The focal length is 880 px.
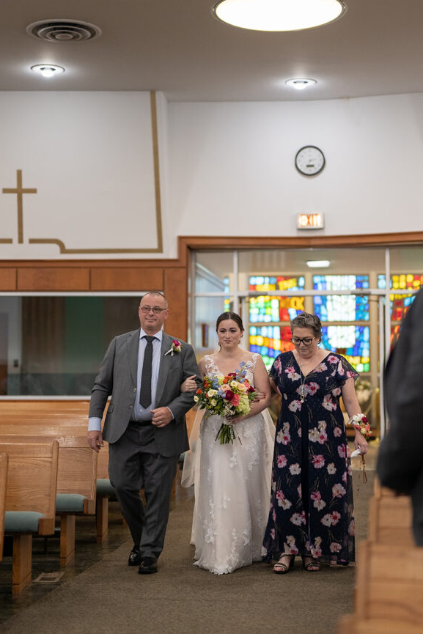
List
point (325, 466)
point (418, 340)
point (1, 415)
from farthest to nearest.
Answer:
1. point (1, 415)
2. point (325, 466)
3. point (418, 340)

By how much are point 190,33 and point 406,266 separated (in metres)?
4.38

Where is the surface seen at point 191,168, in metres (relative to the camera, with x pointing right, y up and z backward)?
(-0.25, 1.86, -11.10)

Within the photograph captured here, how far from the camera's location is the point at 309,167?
11.0 metres

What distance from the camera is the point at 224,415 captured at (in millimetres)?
6058

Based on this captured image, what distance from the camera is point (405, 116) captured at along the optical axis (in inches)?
426

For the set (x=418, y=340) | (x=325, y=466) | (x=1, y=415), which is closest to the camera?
(x=418, y=340)

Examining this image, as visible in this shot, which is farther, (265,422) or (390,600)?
(265,422)

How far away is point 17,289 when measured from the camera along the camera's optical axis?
11.1 metres

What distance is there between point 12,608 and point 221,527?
1.55 meters

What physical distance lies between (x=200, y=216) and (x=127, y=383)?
5315 millimetres

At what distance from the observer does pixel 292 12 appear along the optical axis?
8385 millimetres

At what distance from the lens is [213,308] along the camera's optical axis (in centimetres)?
1166

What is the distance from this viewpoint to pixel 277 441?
614cm

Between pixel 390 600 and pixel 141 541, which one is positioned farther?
pixel 141 541

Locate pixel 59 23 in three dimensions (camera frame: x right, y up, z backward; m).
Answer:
(-1.44, 2.77, -8.35)

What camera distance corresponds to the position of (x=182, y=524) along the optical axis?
7.89 metres

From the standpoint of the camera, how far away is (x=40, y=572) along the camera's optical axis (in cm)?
610

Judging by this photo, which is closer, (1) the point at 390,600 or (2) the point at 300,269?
(1) the point at 390,600

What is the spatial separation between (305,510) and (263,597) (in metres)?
0.89

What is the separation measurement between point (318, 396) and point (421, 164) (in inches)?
220

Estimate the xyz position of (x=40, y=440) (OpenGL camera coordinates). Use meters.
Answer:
(-1.32, -0.96, -6.84)

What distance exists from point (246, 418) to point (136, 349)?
94cm
